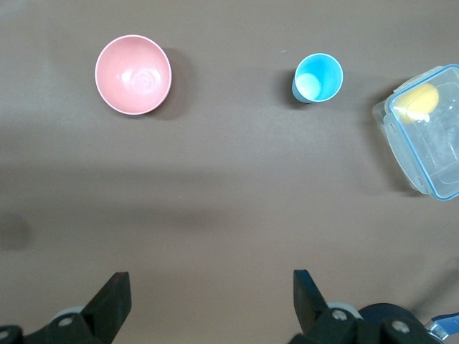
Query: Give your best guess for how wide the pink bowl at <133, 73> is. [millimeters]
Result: 132 millimeters
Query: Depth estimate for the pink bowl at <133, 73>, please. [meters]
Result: 0.52 meters
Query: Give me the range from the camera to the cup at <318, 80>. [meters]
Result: 0.51 meters
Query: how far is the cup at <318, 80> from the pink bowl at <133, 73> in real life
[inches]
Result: 14 inches
